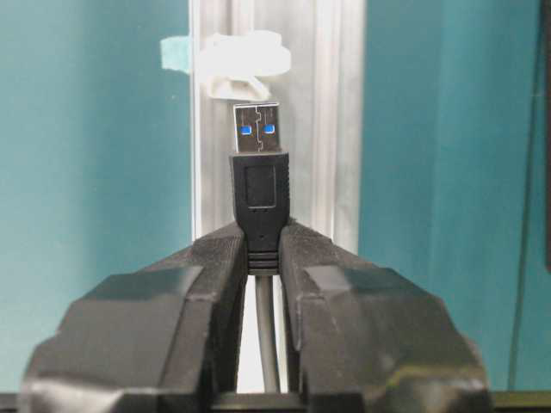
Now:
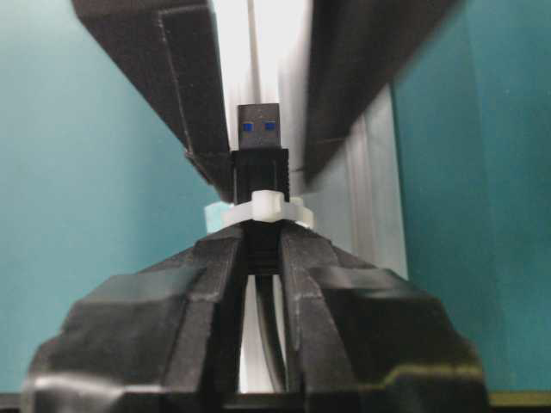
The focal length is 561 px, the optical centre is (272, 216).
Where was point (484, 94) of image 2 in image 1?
out of view
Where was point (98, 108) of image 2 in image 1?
out of view
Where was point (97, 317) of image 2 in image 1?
on the gripper
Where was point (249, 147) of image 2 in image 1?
moved
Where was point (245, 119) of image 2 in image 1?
moved
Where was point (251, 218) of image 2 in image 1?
moved
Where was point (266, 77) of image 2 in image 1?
out of view
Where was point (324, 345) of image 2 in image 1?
on the gripper
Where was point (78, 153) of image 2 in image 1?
out of view
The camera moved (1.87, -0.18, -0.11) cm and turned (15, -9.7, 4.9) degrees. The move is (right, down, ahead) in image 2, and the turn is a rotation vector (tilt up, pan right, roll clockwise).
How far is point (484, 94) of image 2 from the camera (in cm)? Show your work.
In image 1: out of view, so can't triangulate
Depth ≈ 22.7 cm
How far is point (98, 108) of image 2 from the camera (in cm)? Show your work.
In image 1: out of view, so can't triangulate
Depth ≈ 22.0 cm
